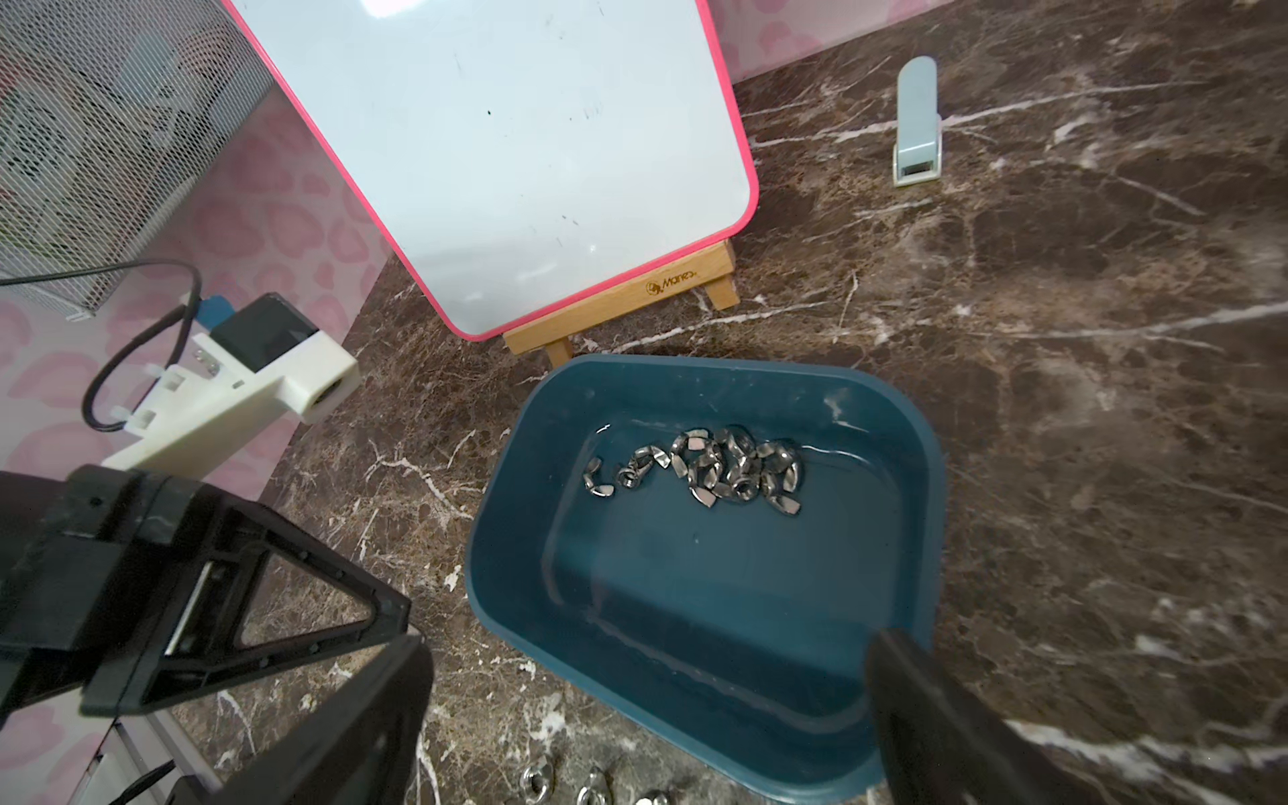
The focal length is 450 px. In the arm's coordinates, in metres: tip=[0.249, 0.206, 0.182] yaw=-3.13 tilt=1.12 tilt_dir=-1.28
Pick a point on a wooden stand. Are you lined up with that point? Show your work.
Wooden stand: at (704, 270)
Spot straight below the gripper: (808, 697)
Gap right in the picture ≈ -0.012 m
Gap up in the picture ≈ 0.227 m
Picture right, in the arm's axes = (cos(yaw), sin(yaw)) = (cos(-3.13), sin(-3.13)) = (-1.000, -0.012)
Picture up, in the arm's axes = (-sin(yaw), cos(yaw)) = (0.012, -1.000)
Move = gap right × picture right + gap up × picture up = -0.012 × (-1.000, -0.012) + 0.227 × (0.012, -1.000) = (0.015, -0.227) m
New position = tip + move = (0.249, 0.206) + (0.015, -0.227) = (0.264, -0.021) m
Length of the move = √(0.015² + (-0.227)²) = 0.227 m
Lined up (within 0.02 m)? 0.227 ≥ 0.02, so no
